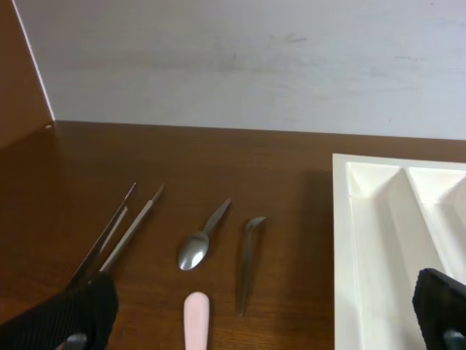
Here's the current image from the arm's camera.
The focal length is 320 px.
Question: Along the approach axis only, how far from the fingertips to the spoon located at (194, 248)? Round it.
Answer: 20 centimeters

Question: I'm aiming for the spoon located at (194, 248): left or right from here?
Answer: left

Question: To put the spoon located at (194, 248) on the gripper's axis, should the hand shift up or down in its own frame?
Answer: down

